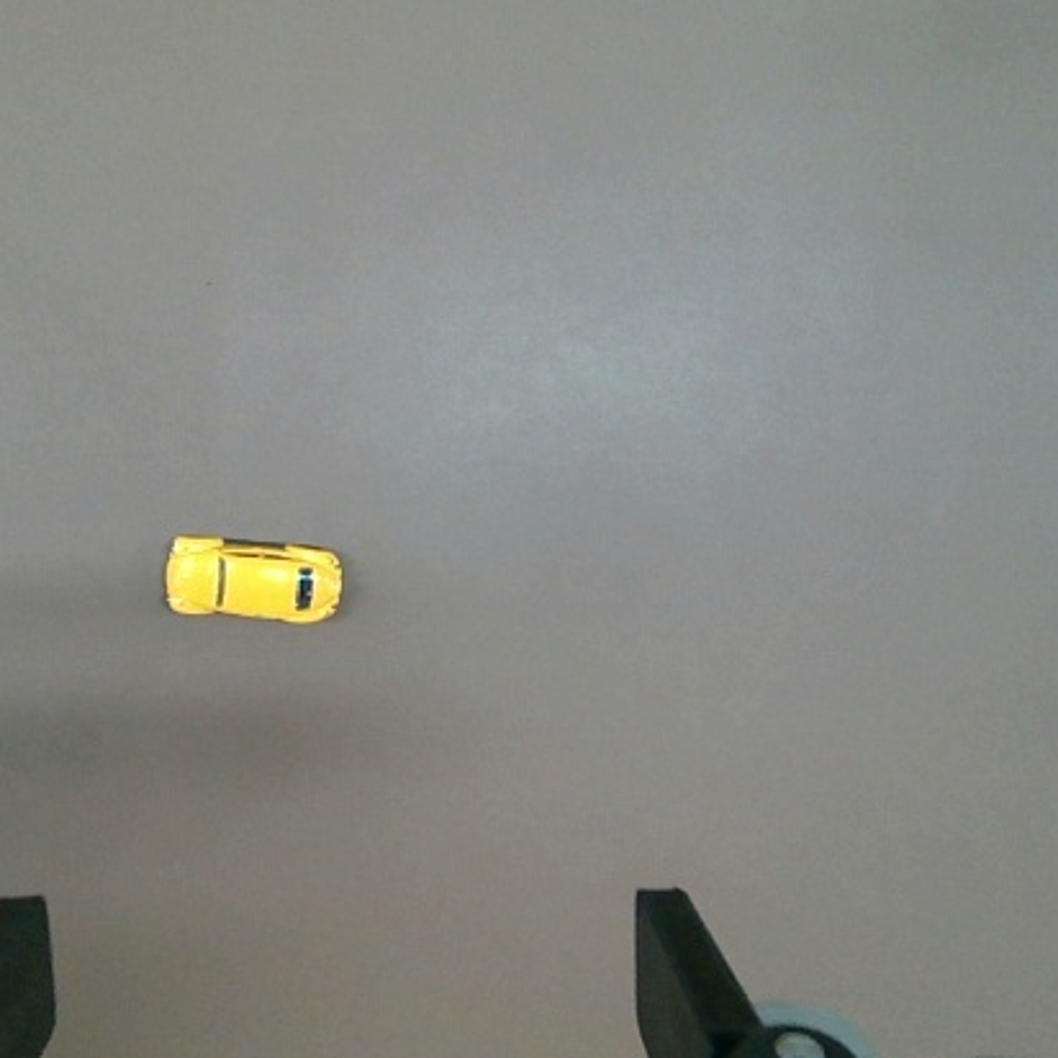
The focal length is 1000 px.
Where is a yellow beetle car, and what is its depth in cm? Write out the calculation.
Position in the image: (283, 581)
Endpoints: (166, 572), (340, 588)
Size in pixels = √((340 − 166)² + (588 − 572)²) = 175 px
True size ≈ 10.4 cm
Distance from the camera = focal length × true size / size in pixels = 1000 × 10.4 / 175 = 59.4 cm
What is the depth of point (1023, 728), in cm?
62.3
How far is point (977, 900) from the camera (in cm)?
63.4
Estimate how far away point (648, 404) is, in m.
0.605
